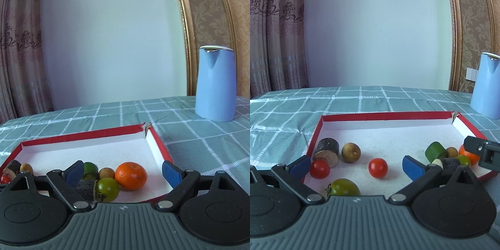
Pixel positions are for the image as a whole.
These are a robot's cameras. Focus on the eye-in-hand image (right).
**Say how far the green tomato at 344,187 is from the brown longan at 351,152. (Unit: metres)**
0.067 metres

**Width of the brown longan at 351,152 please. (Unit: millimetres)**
29 millimetres

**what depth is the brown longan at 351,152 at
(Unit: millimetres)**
202 millimetres

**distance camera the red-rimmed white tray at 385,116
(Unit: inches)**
11.5 inches

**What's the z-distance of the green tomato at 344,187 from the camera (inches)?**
5.5 inches

